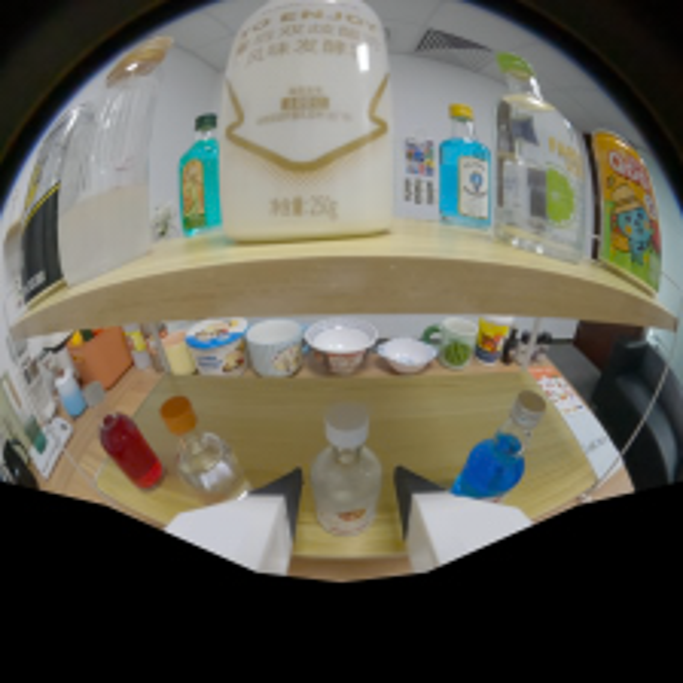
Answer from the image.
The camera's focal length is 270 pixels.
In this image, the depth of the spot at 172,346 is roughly twenty inches.
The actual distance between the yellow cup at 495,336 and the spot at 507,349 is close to three inches.
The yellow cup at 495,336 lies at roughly twenty-one inches from the camera.
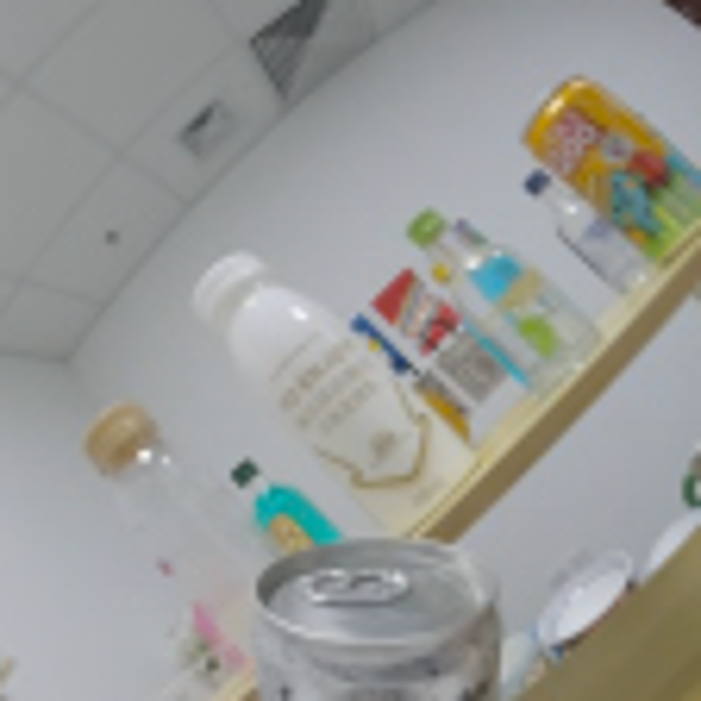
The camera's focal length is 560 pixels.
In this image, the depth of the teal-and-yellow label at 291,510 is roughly thirteen inches.
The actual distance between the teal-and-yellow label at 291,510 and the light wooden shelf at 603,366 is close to nine inches.
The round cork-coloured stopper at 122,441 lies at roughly ten inches from the camera.
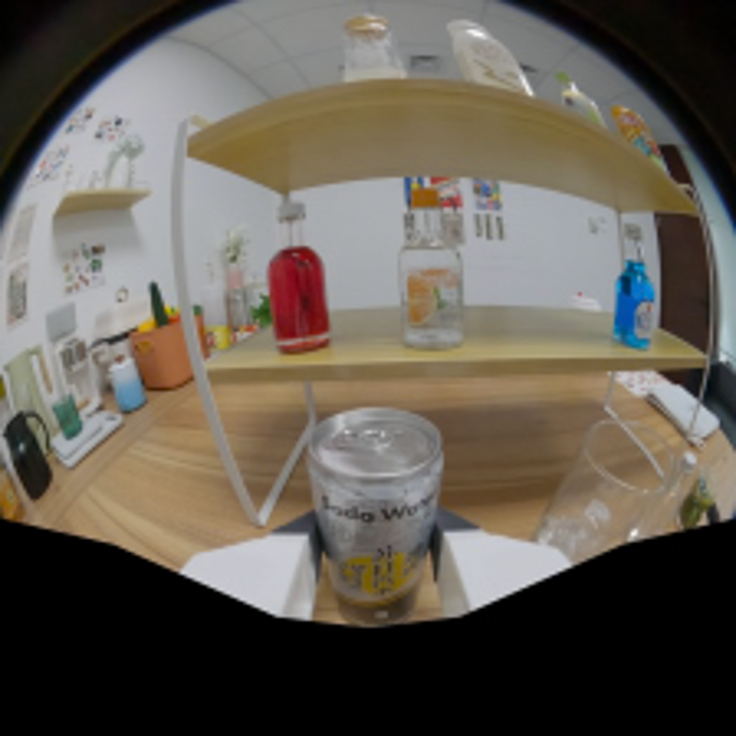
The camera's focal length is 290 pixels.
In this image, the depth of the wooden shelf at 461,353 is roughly six inches.
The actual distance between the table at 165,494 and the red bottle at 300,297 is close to eleven inches.
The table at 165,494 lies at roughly ten inches from the camera.
